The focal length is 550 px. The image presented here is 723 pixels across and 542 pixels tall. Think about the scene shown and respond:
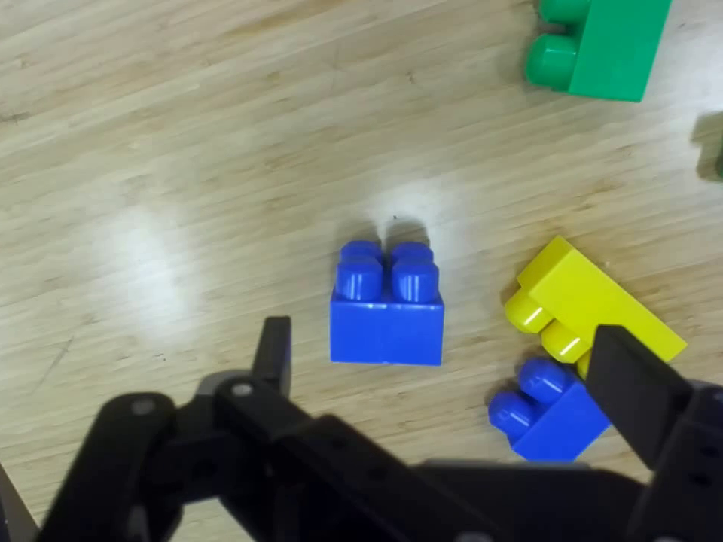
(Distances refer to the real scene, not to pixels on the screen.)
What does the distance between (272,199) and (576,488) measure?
0.938 feet

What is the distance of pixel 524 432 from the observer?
14.21 inches

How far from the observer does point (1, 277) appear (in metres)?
0.377

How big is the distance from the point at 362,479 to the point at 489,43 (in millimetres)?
289

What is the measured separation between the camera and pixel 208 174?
347mm

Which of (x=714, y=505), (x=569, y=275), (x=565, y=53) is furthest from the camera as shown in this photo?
(x=569, y=275)

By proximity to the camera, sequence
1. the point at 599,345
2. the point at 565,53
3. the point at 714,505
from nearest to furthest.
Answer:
the point at 714,505, the point at 599,345, the point at 565,53

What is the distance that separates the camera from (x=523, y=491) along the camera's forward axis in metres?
0.091

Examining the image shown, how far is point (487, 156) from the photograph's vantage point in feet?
1.098

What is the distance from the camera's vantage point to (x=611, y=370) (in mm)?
150

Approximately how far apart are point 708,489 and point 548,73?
0.826ft

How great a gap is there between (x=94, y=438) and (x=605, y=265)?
0.330 meters

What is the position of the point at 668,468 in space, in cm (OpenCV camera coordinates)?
(4.9, 3.1, 8.9)

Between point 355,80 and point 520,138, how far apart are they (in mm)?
103

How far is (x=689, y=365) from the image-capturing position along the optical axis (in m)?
0.377

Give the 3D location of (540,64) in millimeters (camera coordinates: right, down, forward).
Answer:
(93, -107, 291)

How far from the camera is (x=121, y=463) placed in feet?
0.295

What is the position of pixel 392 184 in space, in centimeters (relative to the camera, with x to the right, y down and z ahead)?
(1.9, -5.3, 34.3)

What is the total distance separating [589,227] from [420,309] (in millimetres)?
128

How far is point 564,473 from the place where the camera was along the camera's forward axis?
0.097 metres

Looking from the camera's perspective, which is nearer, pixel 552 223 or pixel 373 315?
pixel 373 315

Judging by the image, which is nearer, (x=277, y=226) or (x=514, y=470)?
(x=514, y=470)

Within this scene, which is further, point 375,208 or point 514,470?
point 375,208
